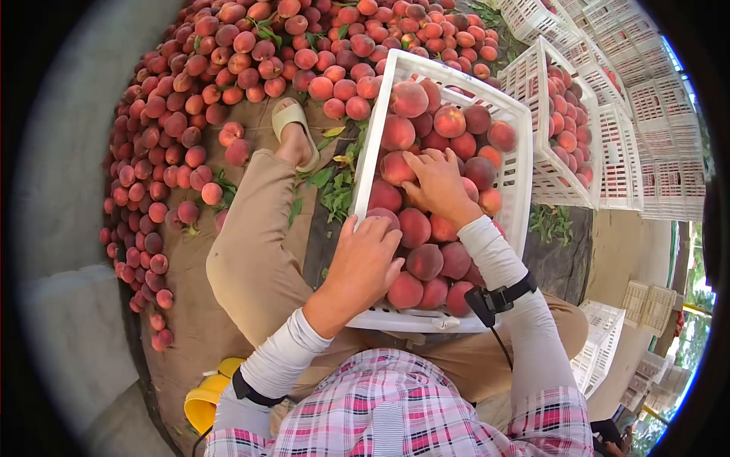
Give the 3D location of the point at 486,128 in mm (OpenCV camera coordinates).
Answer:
(265, -235, 426)

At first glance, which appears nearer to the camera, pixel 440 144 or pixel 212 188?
pixel 440 144

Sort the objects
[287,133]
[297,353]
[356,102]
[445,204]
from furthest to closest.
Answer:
[356,102] → [287,133] → [445,204] → [297,353]

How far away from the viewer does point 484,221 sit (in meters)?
0.303

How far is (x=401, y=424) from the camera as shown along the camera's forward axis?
18.4 cm

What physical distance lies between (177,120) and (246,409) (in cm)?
71.5

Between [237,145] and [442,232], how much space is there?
0.573 meters

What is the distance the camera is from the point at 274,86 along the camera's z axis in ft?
1.743

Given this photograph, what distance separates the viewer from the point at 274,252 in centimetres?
30.5

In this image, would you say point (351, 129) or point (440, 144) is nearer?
point (440, 144)

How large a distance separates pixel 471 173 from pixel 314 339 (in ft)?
1.383

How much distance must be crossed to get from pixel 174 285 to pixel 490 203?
964 millimetres

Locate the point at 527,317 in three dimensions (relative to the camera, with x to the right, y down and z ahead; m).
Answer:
(0.214, 0.108, 0.241)

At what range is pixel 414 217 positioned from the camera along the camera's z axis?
0.411 meters

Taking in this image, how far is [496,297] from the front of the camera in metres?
0.289

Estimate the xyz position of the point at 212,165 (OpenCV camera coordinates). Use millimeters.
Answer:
(-473, -214, 582)

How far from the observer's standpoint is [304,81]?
0.556 meters

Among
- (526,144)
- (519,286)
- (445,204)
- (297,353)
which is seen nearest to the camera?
(297,353)

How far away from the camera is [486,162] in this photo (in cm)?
42.0

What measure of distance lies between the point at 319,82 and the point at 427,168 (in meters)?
0.419

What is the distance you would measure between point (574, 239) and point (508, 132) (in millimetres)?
783

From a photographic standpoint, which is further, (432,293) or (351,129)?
(351,129)

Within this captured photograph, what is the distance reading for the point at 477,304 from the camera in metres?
0.326
